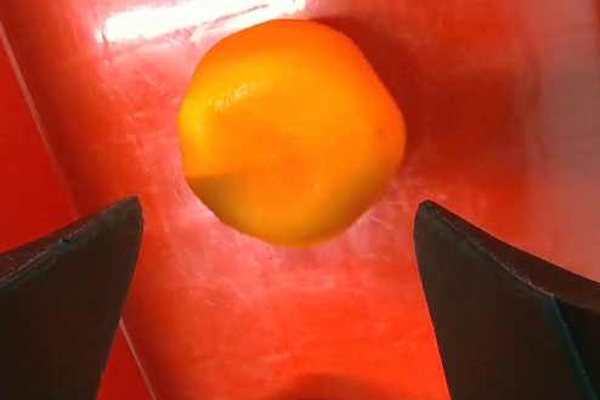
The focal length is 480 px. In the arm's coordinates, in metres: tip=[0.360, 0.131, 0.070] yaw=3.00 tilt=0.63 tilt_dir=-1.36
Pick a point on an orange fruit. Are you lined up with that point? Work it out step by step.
Orange fruit: at (287, 130)
Spot straight below the gripper: (274, 211)
Error right in the image ≈ 0.005 m
Error up in the image ≈ 0.027 m
Image right, in the arm's axes = (cos(yaw), sin(yaw)) = (cos(3.00), sin(3.00)) = (-0.990, 0.141)
Image up, in the arm's axes = (-sin(yaw), cos(yaw)) = (-0.141, -0.990)
Move = error right * image right + error up * image up = 0.005 * (-0.990, 0.141) + 0.027 * (-0.141, -0.990) = (-0.009, -0.026) m
Target = tip + move = (0.360, 0.131) + (-0.009, -0.026) = (0.351, 0.105) m
Length of the move = sqrt((-0.009)^2 + (-0.026)^2) = 0.028 m
Lined up (within 0.02 m)? 0.028 >= 0.02, so no
